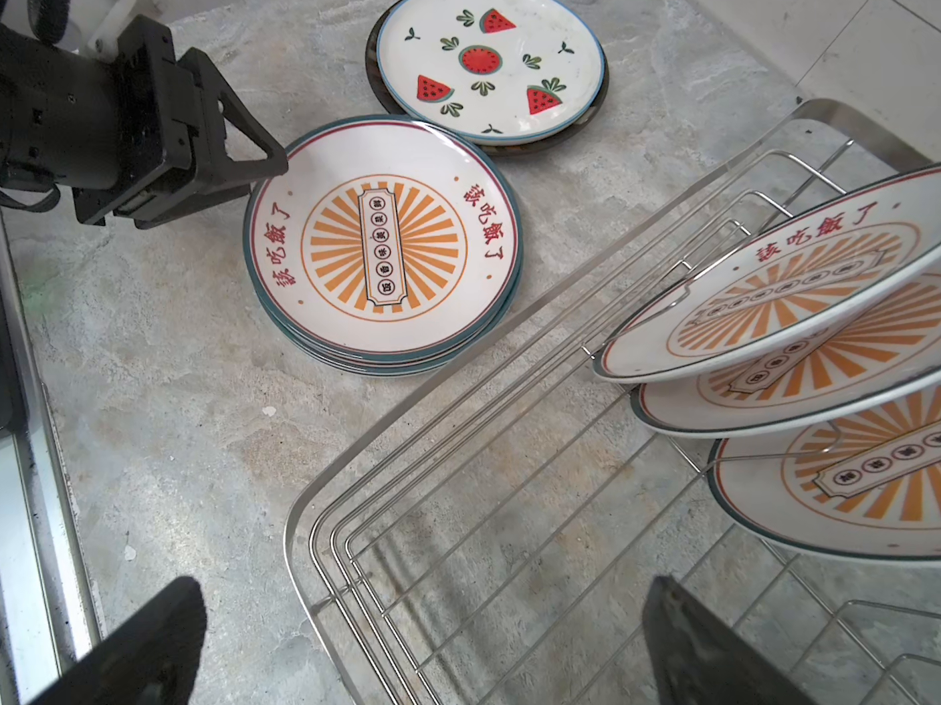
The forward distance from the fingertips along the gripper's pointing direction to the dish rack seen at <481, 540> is 5.4 inches.
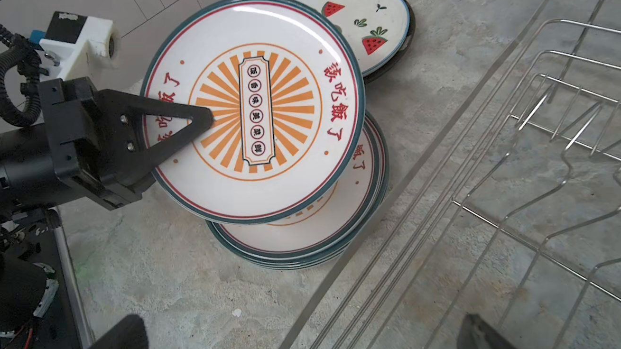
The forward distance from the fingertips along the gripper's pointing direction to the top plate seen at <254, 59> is 8.0 inches.
